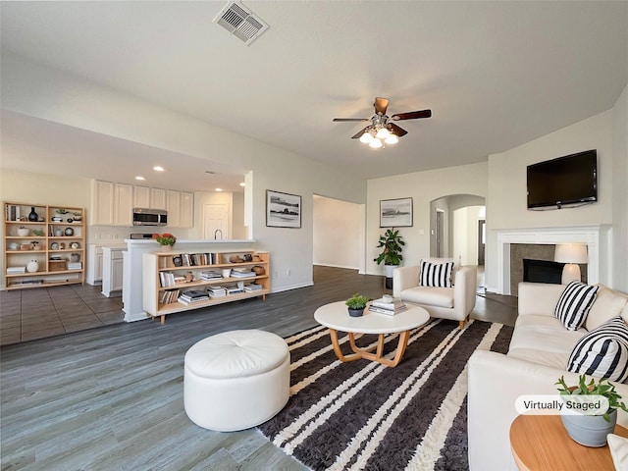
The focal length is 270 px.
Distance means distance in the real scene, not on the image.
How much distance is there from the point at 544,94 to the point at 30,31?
200 inches

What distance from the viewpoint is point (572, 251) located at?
3523 mm

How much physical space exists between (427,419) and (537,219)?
14.8ft

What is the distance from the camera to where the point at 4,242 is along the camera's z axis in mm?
5277

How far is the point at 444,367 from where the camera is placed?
2299mm

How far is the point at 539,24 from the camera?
2092 mm

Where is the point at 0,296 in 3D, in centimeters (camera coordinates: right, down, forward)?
(-538, 105, 465)

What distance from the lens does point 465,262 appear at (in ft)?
34.2

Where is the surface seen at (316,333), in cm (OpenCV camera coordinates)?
(3, 110, 306)

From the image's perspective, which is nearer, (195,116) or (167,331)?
(167,331)

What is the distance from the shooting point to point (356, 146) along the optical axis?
5016 mm

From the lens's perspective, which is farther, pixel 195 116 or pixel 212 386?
pixel 195 116

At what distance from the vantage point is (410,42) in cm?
230

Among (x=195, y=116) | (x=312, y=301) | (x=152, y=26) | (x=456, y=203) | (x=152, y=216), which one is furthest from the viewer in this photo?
(x=456, y=203)

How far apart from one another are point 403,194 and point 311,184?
2.79 meters

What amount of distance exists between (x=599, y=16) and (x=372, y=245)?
6.20m

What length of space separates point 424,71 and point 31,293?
7178mm

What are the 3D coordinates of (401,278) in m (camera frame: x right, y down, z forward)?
(1.18, 0.57, 3.65)

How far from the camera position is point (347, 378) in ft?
6.94

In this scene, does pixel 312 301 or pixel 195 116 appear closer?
pixel 195 116

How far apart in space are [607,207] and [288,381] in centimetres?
462

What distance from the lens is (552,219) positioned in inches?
172

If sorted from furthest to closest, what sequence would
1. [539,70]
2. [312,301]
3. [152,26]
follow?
[312,301] → [539,70] → [152,26]
